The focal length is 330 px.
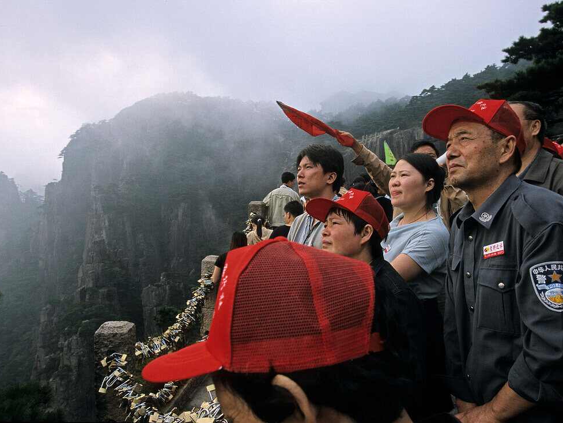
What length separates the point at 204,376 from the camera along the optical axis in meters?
4.62

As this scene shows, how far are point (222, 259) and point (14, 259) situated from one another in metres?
79.2

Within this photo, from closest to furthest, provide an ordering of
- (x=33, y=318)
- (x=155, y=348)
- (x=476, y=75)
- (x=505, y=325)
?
1. (x=505, y=325)
2. (x=155, y=348)
3. (x=476, y=75)
4. (x=33, y=318)

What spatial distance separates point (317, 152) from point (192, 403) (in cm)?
336

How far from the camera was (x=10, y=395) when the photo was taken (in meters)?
2.24

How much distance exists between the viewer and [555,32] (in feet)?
35.3

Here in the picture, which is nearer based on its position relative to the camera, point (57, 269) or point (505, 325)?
point (505, 325)

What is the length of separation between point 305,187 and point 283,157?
2367 inches

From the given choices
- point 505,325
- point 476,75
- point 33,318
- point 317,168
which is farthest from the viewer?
point 33,318

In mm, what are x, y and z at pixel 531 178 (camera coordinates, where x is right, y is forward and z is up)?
(1622, 2119, 213)

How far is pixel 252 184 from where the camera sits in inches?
2440

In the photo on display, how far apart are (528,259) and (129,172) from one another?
72.9m

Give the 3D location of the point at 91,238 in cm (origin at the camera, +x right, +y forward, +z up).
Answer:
(-2974, 5347, -425)

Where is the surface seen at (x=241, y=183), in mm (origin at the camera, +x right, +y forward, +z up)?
(-7549, 64074, 5396)

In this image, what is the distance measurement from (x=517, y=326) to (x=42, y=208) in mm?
78667

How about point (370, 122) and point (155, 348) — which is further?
point (370, 122)

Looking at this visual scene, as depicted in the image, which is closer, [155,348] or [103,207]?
[155,348]

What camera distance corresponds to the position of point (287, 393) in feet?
2.42

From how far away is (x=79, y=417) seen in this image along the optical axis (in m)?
25.4

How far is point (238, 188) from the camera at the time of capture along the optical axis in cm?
6290

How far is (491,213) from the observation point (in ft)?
5.04

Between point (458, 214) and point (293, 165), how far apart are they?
5204cm

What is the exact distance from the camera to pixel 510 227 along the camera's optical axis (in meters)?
1.45
